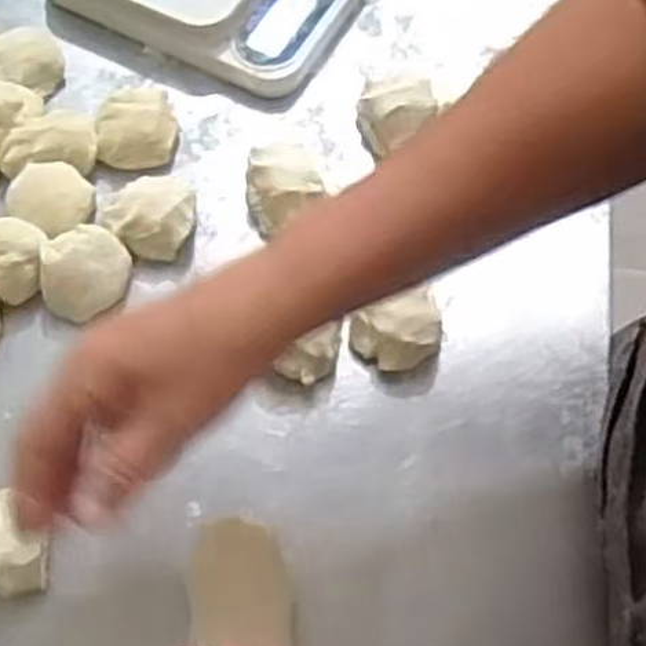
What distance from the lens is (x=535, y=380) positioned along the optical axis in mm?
527

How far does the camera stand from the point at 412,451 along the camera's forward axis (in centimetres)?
51.7

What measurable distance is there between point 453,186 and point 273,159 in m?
0.213

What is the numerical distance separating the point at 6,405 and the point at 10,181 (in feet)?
0.439

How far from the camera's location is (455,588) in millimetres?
499

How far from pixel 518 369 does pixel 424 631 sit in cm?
14.5

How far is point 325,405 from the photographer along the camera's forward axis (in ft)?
1.702

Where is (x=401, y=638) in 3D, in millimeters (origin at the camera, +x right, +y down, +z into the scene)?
(38, 156, 488)

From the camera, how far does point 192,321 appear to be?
0.362 m

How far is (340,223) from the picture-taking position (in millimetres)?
361

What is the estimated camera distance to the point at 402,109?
1.874 feet

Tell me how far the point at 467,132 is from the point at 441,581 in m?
0.242

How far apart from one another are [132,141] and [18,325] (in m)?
0.128

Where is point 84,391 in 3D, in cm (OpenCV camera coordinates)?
(-9.3, 2.7, 37.6)

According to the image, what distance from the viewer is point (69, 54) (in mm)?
622

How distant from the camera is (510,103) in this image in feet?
1.196

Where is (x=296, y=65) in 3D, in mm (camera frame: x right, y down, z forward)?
(-17, -160, 598)
